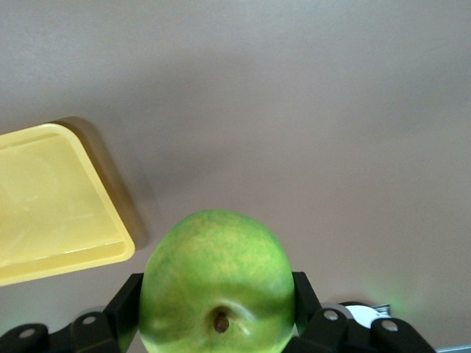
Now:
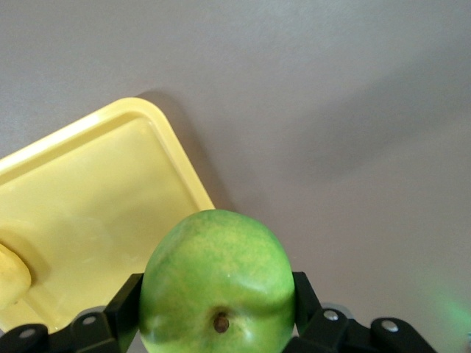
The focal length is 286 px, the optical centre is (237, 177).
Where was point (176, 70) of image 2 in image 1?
[94, 106]
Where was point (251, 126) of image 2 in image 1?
[148, 153]
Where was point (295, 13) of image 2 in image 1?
[184, 83]
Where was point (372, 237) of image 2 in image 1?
hidden
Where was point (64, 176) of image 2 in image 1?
[5, 163]
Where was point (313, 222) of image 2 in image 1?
hidden
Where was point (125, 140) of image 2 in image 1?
[53, 146]
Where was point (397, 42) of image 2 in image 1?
[258, 115]
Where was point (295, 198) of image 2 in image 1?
[180, 206]
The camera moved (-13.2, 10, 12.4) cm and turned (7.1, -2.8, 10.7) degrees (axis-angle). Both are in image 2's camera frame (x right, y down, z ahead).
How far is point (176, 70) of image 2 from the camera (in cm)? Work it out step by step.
In image 1: (94, 106)
Lens distortion: small
Corrected for the turn = (94, 106) rotated by (-7.1, 2.8, -10.7) degrees = (106, 169)
Shift in y = 169 - 70 = 99 px
Pixels from centre = 169 - 177 = -8 px
Depth = (focal length * move down - pixels from centre * move ahead) / shift = (286 * 10 - (-8) * 12.4) / 99 = (2860 - (-99.2)) / 99 = 2959.2 / 99 = 29.9 cm
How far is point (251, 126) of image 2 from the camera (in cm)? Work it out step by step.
In image 1: (148, 153)
Lens distortion: small
Corrected for the turn = (148, 153) rotated by (-7.1, 2.8, -10.7) degrees = (163, 204)
Shift in x = 163 - 251 = -88 px
Pixels from centre = 163 - 237 = -74 px
Depth = (focal length * move right - pixels from centre * move ahead) / shift = (286 * (-13.2) - (-74) * 12.4) / (-88) = (-3775.2 - (-917.6)) / (-88) = -2857.6 / (-88) = 32.5 cm
